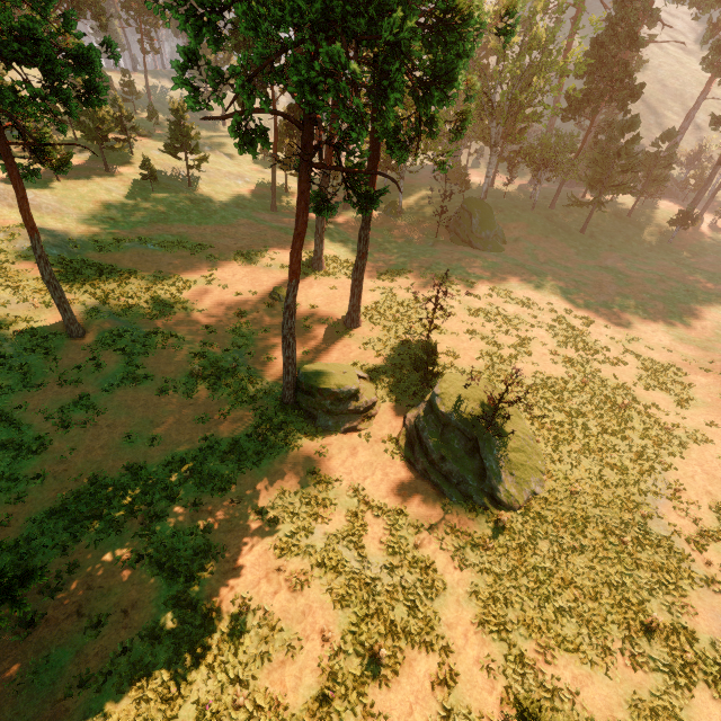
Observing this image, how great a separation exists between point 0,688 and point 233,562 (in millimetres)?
6661

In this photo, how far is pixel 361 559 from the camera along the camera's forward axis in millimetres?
14648

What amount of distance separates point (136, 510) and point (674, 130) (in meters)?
70.5

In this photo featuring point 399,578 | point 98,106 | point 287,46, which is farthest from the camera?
point 98,106

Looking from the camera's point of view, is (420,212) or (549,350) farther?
(420,212)

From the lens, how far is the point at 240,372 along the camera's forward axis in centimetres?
2264

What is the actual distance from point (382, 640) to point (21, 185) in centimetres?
2549

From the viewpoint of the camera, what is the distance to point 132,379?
20500 mm

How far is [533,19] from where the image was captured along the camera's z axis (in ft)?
123

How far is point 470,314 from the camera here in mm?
31812

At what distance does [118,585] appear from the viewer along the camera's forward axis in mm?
12664

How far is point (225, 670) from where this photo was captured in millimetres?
11195

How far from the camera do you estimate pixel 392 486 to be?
18.0 m

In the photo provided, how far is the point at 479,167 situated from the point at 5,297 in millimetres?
77055

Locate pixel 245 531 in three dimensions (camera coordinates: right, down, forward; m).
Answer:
(-4.85, 7.17, 15.14)

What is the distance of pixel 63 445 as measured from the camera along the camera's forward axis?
17078 millimetres

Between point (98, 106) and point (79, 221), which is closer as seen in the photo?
point (98, 106)

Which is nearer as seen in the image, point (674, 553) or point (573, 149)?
point (674, 553)

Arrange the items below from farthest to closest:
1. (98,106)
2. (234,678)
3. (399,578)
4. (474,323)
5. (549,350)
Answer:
(474,323) → (549,350) → (98,106) → (399,578) → (234,678)

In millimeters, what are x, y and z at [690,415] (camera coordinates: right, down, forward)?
(21909, 3633, 23969)

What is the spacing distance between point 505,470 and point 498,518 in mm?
2404

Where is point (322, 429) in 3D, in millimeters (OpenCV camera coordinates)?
(-2102, 3859, 20078)

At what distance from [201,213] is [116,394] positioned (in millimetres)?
26950
